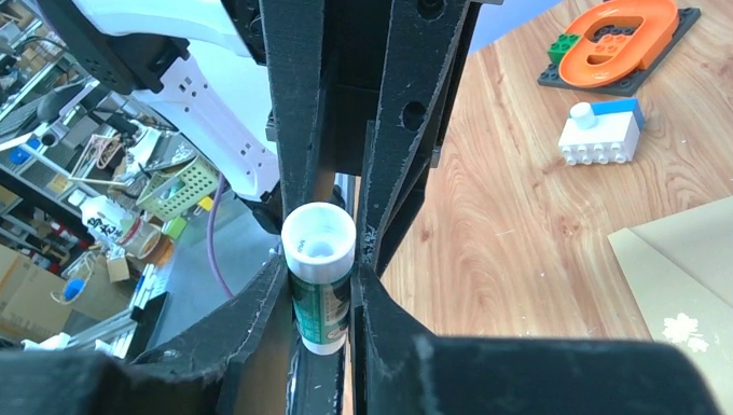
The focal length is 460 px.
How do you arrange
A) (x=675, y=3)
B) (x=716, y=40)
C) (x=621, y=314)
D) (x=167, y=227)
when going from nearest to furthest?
(x=621, y=314) < (x=716, y=40) < (x=675, y=3) < (x=167, y=227)

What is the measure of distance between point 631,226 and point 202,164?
800 mm

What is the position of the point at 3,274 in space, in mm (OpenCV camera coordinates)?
(-2650, 487, 3199)

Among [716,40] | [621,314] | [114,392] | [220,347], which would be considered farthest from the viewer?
[716,40]

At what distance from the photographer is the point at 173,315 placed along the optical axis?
2.738 ft

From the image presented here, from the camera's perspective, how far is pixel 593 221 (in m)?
0.46

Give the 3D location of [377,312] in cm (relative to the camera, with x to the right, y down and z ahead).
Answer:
(0.2, 2.2, 9.7)

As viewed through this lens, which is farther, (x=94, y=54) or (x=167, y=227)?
(x=167, y=227)

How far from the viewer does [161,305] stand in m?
0.88

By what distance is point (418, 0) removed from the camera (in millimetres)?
133

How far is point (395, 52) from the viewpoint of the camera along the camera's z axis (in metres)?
0.14

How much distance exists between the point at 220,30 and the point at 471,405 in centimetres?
32.2

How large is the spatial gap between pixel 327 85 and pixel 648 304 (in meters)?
0.35

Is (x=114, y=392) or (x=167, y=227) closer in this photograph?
(x=114, y=392)

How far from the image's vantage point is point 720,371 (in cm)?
32.9

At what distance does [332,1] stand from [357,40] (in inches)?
0.63

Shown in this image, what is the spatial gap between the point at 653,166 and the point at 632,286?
0.13m

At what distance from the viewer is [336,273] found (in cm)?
12.1

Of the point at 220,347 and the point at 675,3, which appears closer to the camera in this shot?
the point at 220,347

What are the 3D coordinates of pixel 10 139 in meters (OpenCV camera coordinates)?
(-0.647, -0.124, 0.798)

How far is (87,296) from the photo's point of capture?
282.6 centimetres

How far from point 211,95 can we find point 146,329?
1.796ft

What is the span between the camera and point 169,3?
0.31 m
